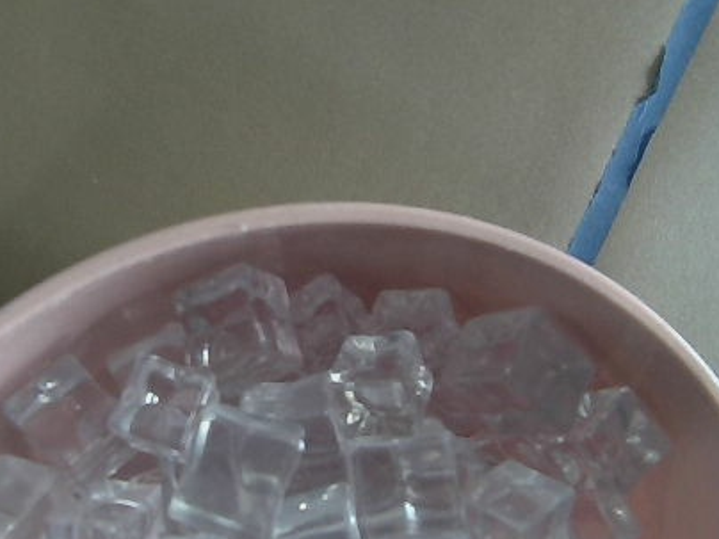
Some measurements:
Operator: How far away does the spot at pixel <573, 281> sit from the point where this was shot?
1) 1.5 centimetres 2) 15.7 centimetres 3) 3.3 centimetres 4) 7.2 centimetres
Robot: 2
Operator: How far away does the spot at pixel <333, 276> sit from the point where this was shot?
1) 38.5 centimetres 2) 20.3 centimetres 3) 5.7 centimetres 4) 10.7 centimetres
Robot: 2
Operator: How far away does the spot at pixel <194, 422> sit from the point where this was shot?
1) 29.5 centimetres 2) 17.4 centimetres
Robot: 2
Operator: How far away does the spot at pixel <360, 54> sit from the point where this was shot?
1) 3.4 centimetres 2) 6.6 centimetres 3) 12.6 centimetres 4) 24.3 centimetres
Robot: 4
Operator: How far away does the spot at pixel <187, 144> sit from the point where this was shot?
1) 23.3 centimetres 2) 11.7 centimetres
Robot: 1
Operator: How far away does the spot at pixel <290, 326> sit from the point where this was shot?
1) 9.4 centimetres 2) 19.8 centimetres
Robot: 2
